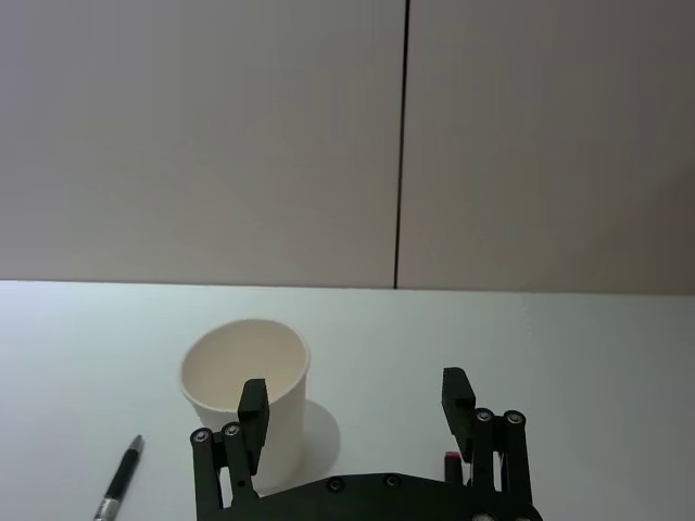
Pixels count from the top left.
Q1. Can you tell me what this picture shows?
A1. A black two-fingered gripper reaches over a white surface with a white cup, a black and silver pen, and a partly hidden dark object with a red end, in front of a plain pale panelled backdrop.

Q2. what depth is the pen holder at pixel column 241, row 356 at
Give it in centimetres. Leave out the unit.
A2. 33.5

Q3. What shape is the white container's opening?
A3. Its opening is round.

Q4. How far off is the black pen at pixel column 121, row 486 from whoever took this picture (centimetres)? Leave out the unit.
A4. 33.0

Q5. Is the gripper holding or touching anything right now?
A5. It doesn't appear to be holding anything.

